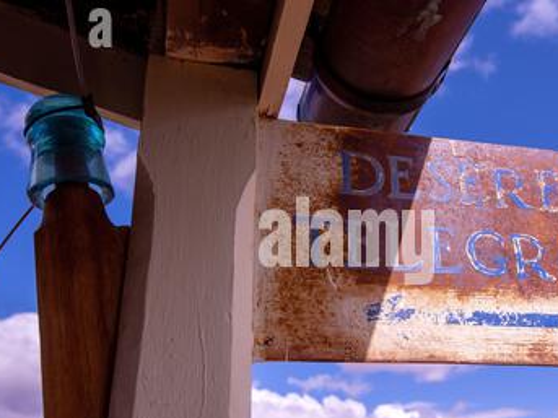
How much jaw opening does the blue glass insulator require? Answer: 2.7 in
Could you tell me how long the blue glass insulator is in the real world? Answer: 4.3 in
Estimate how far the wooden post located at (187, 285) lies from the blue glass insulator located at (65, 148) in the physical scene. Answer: 7.0 in
